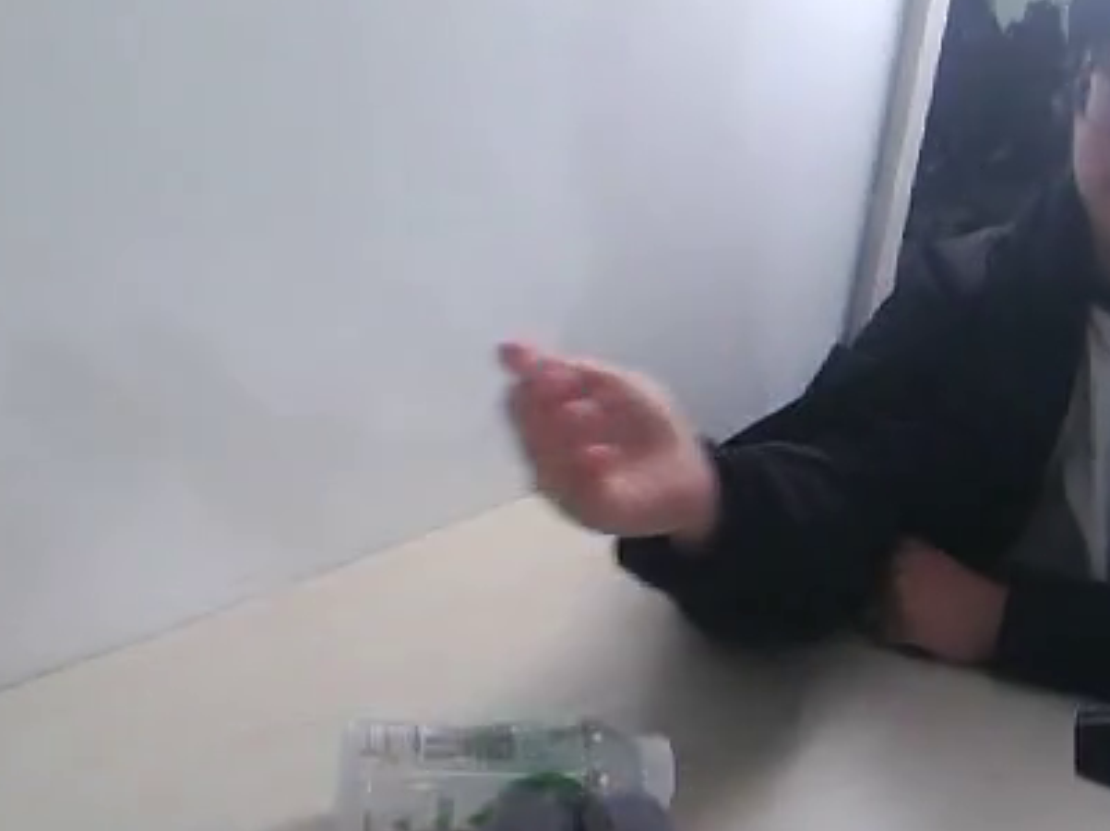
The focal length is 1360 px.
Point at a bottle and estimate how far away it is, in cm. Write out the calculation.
Position in the image: (411, 779)
Edge pixels: (341, 779), (674, 779)
Size in the image = 674 - 341 = 333 px
Physical size: about 17.5 cm
Depth = focal length * physical size / size in the image = 1360 * 17.5 / 333 = 71.5 cm
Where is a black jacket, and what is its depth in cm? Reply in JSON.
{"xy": [923, 433], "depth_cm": 97.3}
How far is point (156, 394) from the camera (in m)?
0.831
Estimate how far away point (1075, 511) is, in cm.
95.5
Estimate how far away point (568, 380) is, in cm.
67.3
